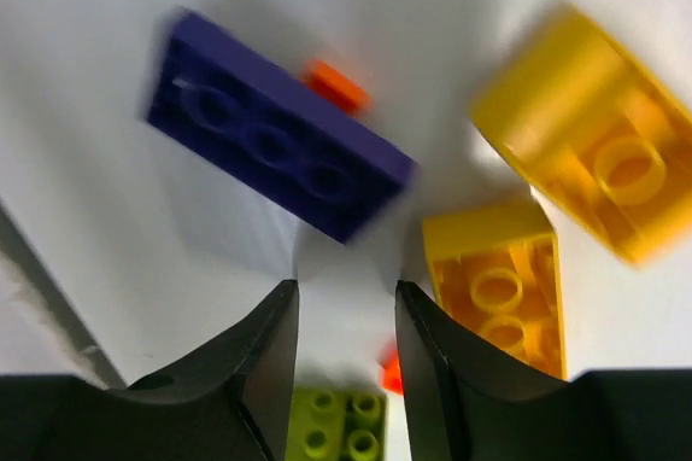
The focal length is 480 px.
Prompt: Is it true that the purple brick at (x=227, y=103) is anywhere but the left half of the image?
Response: No

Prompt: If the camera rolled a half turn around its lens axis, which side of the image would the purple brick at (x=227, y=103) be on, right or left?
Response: Right

